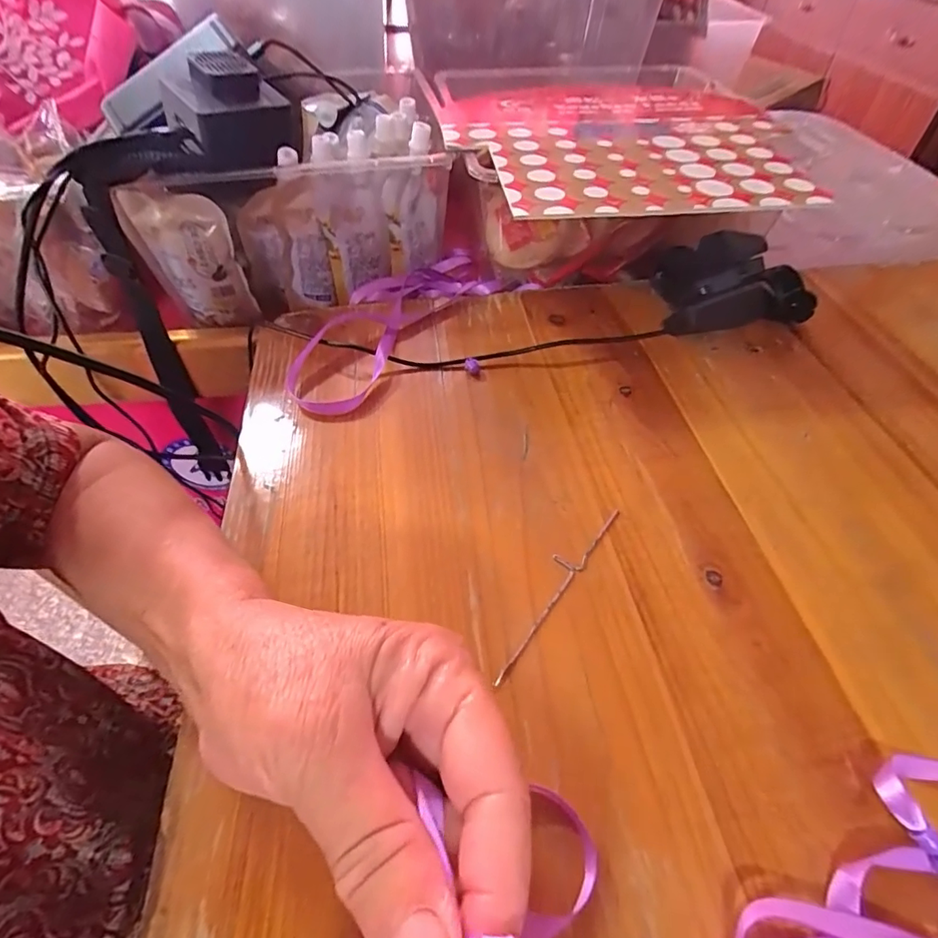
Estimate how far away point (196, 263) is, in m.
0.446
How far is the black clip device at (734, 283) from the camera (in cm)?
41.9
